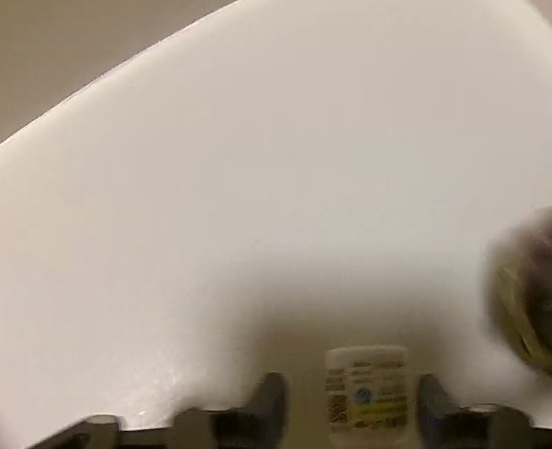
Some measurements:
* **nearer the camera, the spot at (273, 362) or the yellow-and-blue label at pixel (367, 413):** the yellow-and-blue label at pixel (367, 413)
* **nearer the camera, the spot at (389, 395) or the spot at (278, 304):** the spot at (389, 395)
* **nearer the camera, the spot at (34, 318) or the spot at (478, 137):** the spot at (34, 318)
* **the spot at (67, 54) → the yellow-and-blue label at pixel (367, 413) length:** 6.7 in
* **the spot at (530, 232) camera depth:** 7.8 in
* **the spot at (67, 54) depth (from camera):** 7.3 in
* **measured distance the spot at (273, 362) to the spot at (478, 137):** 5.0 in
